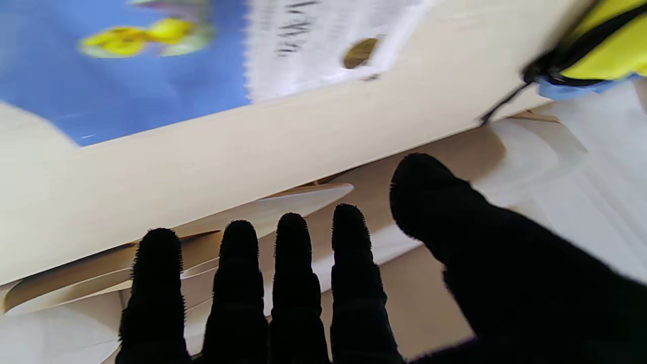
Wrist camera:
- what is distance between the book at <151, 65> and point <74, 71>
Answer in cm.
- 3 cm
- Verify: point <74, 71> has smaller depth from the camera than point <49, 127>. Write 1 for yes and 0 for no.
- 1
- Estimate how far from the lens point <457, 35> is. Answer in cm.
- 22 cm
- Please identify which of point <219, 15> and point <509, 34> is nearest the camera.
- point <219, 15>
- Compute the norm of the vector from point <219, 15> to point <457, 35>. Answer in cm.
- 19 cm
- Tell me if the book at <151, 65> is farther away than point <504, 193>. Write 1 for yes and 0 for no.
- 0
